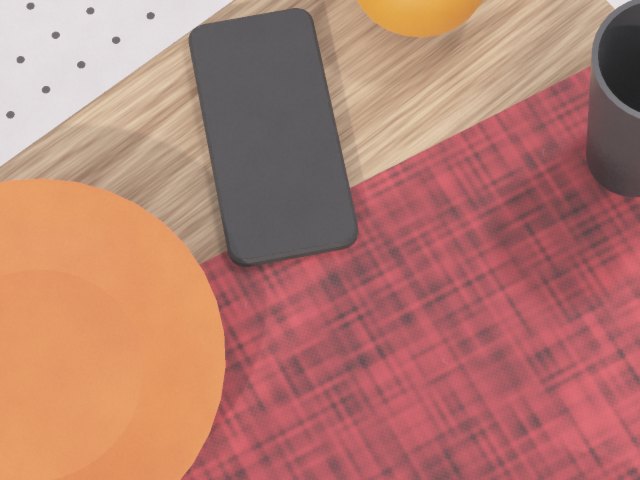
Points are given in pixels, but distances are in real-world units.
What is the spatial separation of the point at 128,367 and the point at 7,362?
6.2 centimetres

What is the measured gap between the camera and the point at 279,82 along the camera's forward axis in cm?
97.6

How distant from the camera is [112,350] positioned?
925mm

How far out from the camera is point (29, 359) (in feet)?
3.03

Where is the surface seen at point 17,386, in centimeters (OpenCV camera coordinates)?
(-15.4, 7.4, 91.8)

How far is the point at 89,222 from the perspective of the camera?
93.9 centimetres

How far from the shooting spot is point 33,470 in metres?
0.90

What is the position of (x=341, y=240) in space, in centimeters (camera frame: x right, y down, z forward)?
(1.1, 0.0, 94.1)

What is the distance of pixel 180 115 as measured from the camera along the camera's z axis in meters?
0.98

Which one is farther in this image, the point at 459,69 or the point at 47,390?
the point at 459,69

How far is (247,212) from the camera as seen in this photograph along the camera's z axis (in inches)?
37.32

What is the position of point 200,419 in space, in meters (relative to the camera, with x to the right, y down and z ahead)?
(-0.059, 0.089, 0.892)

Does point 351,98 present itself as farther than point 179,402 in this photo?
Yes

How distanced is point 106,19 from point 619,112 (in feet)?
3.67

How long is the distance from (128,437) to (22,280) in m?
0.10

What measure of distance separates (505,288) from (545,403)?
0.07 metres

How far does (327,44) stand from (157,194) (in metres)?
0.13

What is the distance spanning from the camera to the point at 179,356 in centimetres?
91.4

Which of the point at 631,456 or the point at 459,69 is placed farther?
the point at 459,69

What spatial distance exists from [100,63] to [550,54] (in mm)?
963

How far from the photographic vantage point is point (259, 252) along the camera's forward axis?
36.98 inches
